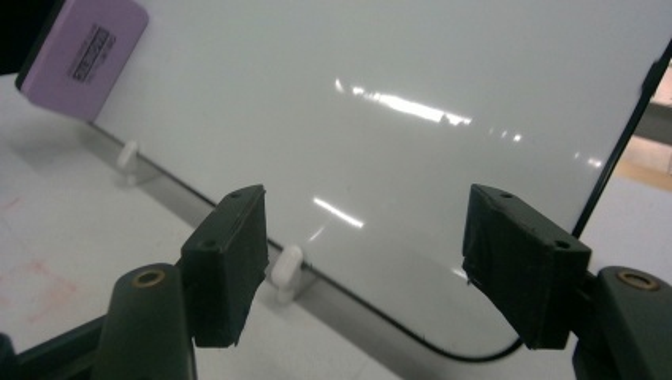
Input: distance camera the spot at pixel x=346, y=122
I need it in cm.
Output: about 19.3 cm
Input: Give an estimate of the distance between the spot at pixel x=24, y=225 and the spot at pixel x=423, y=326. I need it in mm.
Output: about 266 mm
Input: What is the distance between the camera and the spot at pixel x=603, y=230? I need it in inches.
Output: about 10.6 in
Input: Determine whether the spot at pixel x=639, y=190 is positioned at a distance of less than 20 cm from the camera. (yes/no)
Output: no
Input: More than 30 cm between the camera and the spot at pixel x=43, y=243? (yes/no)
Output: no
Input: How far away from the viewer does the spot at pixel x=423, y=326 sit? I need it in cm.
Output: about 15.9 cm
